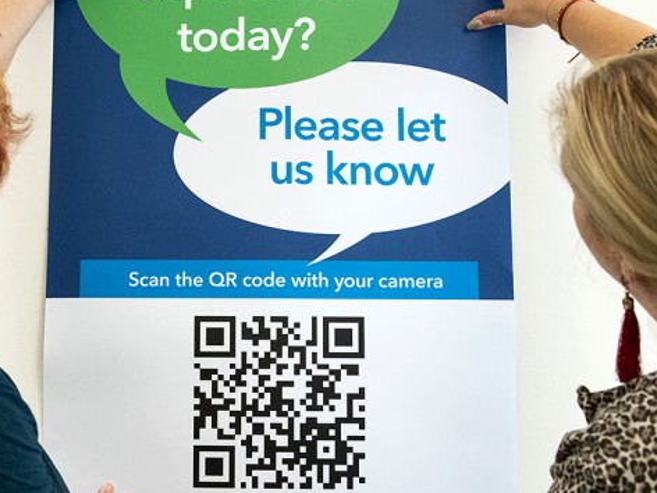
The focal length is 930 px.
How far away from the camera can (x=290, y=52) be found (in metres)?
1.53

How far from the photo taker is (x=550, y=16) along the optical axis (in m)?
1.46

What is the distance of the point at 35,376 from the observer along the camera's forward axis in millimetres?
1518

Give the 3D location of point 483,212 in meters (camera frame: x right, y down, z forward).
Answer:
(0.25, -0.06, 1.52)

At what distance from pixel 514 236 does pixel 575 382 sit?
26 centimetres

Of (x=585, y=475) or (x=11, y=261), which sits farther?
(x=11, y=261)

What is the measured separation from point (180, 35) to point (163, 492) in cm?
74

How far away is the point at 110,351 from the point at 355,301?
404mm

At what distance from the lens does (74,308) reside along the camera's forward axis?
59.3 inches

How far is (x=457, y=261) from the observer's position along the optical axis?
1.51 metres

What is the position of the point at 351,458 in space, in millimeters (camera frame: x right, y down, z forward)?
(36, 336, 1494)

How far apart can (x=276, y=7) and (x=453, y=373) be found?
2.17 ft

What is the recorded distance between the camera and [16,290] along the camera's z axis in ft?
5.01

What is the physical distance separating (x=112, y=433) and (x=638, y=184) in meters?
0.94

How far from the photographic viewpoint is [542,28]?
155cm

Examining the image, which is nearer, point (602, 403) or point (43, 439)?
point (602, 403)

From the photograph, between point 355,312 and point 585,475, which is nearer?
point 585,475

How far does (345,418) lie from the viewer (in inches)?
58.8

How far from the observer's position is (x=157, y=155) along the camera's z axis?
4.98ft

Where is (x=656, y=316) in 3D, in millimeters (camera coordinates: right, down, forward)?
(357, 76, 1041)

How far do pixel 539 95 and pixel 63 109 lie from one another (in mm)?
784
